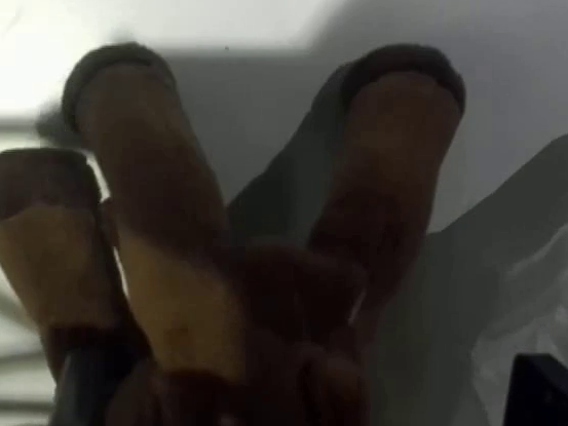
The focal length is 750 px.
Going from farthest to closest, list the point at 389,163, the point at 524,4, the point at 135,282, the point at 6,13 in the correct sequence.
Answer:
the point at 524,4, the point at 6,13, the point at 389,163, the point at 135,282

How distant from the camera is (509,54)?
23.7 cm

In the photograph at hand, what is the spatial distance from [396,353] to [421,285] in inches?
0.90

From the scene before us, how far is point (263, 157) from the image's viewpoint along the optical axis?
22.7cm

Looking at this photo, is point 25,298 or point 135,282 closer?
point 135,282

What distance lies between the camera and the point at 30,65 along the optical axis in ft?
0.690

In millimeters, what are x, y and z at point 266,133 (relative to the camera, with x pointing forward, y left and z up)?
(226, 6, 23)

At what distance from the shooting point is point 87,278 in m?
0.188

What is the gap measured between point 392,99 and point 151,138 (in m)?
0.066

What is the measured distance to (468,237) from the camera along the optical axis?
0.797 ft

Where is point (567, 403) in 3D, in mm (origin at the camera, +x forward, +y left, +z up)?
(143, -50, -35)

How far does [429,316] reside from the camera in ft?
0.802

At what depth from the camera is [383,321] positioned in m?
0.241

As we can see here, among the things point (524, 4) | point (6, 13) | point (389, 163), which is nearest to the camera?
point (389, 163)

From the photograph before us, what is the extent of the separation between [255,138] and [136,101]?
0.054 metres

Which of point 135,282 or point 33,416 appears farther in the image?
point 33,416

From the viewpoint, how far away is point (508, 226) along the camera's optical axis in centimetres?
24.5

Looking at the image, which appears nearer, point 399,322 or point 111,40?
point 111,40

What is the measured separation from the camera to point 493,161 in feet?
0.791

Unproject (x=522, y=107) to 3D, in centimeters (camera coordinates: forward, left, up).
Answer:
(24.0, -6.9, 3.1)

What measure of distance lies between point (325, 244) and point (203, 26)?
0.082 m

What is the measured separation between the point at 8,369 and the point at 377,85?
13.6 cm
